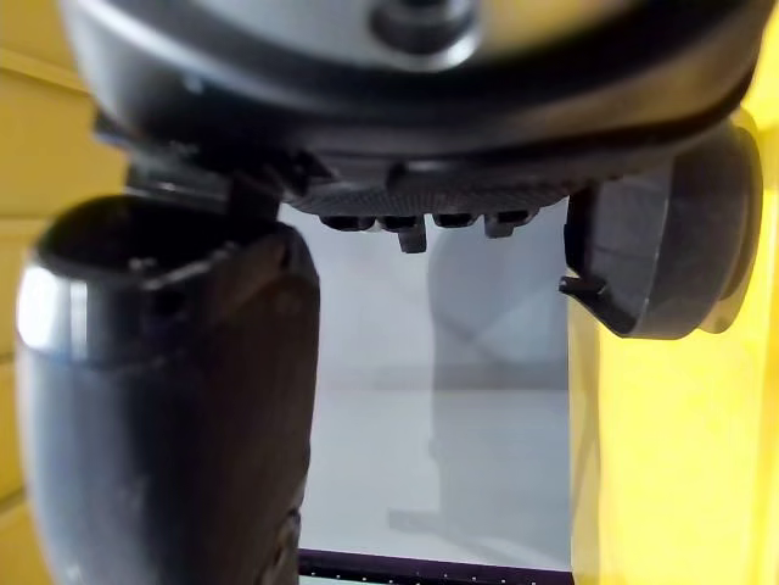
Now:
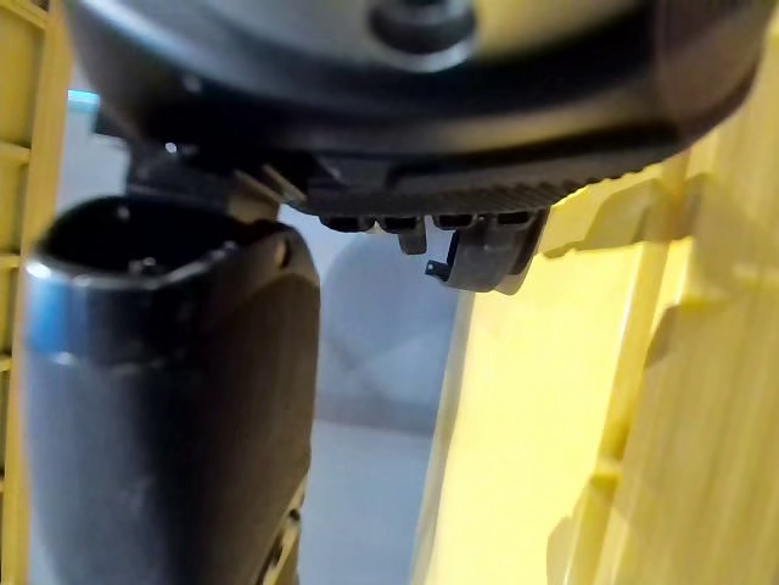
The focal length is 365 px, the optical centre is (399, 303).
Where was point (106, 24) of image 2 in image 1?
on the gripper
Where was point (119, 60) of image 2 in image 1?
on the gripper
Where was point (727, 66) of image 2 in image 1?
on the gripper
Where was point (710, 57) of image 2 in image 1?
on the gripper
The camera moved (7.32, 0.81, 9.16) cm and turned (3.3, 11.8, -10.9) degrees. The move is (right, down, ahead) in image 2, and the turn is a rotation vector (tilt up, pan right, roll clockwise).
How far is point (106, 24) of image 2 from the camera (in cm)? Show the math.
In image 1: it moves with the camera, so can't triangulate
Estimated depth ≈ 4.1 cm
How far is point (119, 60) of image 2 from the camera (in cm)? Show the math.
In image 1: it moves with the camera, so can't triangulate
Estimated depth ≈ 4.4 cm
